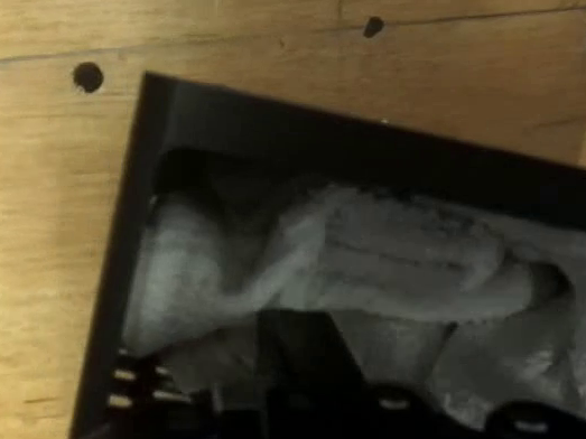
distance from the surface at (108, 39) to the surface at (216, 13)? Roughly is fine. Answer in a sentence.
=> It's about 0.03 m.
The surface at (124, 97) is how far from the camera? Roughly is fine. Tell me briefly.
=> Around 0.26 m.
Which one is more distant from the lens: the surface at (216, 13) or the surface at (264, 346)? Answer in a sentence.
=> The surface at (216, 13) is the more distant one.
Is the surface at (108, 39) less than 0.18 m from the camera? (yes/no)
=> No
